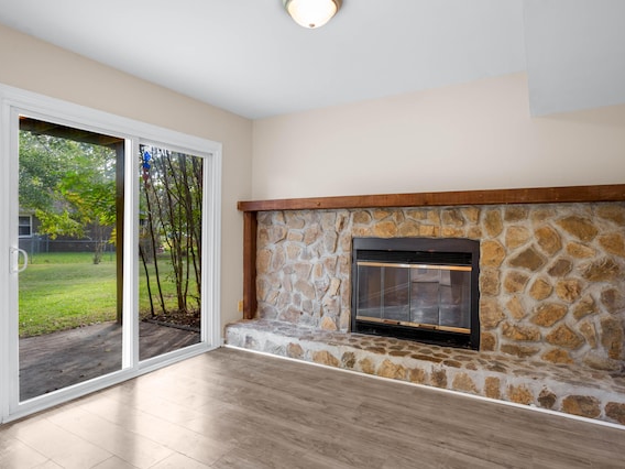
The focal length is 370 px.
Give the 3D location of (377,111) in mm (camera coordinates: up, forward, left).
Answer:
(1119, 3333, -597)

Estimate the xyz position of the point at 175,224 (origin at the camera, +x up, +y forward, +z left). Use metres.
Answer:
(0.10, 3.37, 1.27)

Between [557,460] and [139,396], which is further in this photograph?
[139,396]

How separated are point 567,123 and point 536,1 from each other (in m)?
1.39

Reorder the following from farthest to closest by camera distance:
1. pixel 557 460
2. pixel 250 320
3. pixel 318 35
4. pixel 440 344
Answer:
1. pixel 250 320
2. pixel 440 344
3. pixel 318 35
4. pixel 557 460

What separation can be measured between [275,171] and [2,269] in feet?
8.00

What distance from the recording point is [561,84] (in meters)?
2.26

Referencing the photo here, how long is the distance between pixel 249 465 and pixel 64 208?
209 cm

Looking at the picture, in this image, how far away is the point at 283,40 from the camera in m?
2.35

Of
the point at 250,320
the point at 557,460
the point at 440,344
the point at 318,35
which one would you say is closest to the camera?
the point at 557,460

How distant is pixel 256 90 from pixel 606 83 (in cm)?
249

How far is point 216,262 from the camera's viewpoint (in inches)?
143

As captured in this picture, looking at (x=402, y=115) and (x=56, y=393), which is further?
(x=402, y=115)

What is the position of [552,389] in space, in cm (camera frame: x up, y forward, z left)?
(-98, 234, -153)

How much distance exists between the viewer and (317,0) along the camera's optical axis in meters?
1.89

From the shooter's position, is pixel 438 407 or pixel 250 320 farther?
pixel 250 320

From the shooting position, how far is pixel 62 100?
2.42 m

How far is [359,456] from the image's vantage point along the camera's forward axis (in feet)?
6.21

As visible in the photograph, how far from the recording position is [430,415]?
7.62ft

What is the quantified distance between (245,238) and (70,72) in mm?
2054

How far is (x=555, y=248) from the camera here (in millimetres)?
2665

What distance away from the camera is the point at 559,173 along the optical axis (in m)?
2.67

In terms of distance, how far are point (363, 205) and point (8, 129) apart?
2.52 m
